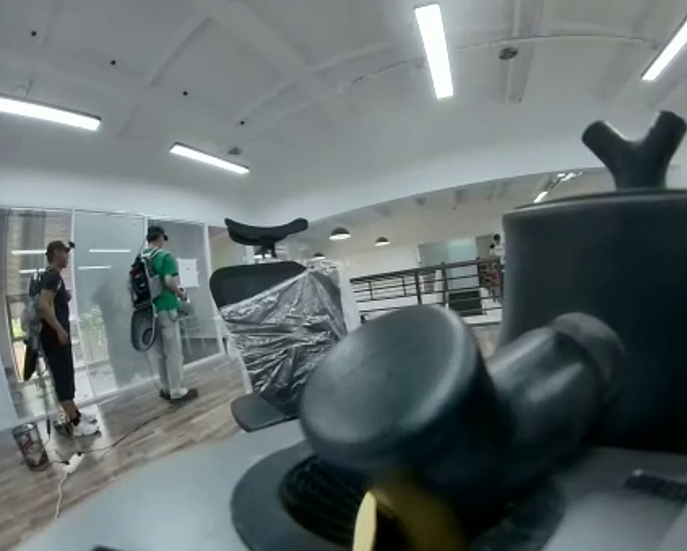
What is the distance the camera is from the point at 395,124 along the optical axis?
361.7cm

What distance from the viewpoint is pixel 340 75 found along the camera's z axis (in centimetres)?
292.1

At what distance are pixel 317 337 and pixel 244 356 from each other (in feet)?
0.914

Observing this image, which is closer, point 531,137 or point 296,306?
point 296,306

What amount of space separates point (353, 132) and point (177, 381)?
4359 millimetres

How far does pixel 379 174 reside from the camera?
385.9cm

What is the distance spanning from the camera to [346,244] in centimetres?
637.9

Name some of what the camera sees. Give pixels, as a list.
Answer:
- thick round-ended handle (406, 403)

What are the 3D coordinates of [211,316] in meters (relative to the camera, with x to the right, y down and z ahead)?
(-2.430, 0.719, 4.358)

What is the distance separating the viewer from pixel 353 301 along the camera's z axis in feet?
3.617

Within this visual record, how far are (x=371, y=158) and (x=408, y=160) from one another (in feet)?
2.110

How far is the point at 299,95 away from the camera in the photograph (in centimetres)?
326.4

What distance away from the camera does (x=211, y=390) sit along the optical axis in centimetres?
252.0

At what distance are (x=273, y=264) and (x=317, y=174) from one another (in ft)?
12.597

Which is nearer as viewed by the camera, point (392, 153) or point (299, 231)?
point (299, 231)

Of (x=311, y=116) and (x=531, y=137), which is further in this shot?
(x=311, y=116)

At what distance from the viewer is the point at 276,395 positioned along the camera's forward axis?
0.771 metres

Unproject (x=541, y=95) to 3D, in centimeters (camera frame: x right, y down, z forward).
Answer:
(284.2, -284.5, 248.2)
